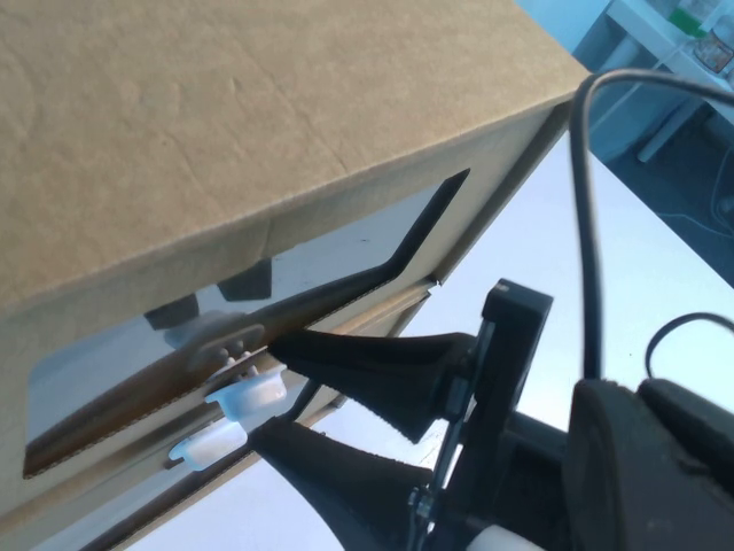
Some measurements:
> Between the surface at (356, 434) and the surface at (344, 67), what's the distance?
Just about 31.1 centimetres.
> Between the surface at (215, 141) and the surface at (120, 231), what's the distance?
Just about 3.7 centimetres.
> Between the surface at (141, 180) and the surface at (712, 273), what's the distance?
Just about 72.4 centimetres.
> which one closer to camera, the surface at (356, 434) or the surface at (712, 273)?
Looks like the surface at (356, 434).
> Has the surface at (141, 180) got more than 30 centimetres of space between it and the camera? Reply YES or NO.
NO
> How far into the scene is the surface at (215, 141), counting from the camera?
Roughly 17.2 centimetres from the viewpoint.
